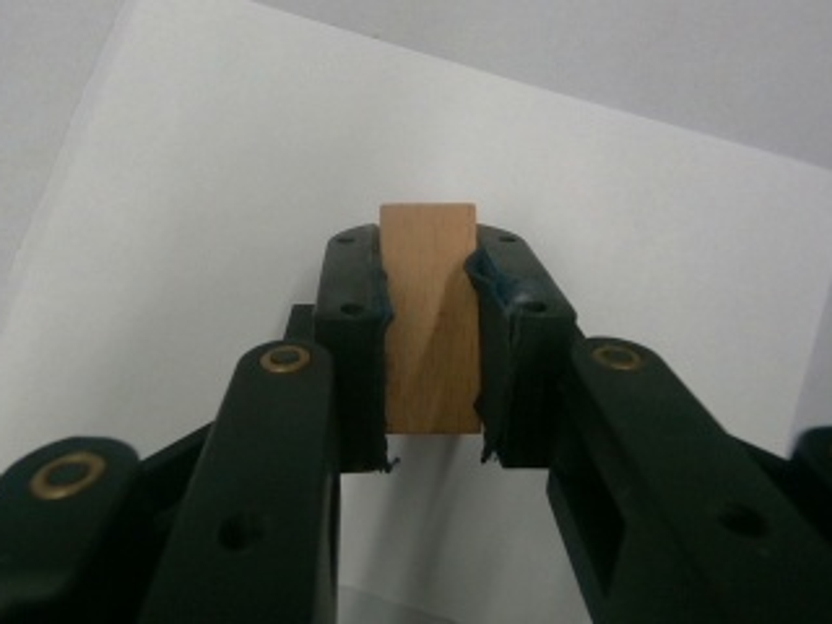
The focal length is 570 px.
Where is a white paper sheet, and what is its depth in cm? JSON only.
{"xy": [263, 123], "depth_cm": 11.2}
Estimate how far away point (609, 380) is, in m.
0.073
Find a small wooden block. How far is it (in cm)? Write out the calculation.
Pixel: (427, 230)
Edge pixels: (427, 206), (433, 432)
Apparent size = sqrt((433 - 427)^2 + (432 - 206)^2) = 226 px
Physical size ≈ 3.9 cm
Depth = focal length * physical size / apparent size = 570 * 3.9 / 226 = 9.8 cm
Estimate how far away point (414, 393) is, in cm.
9.7
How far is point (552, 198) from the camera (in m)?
0.111
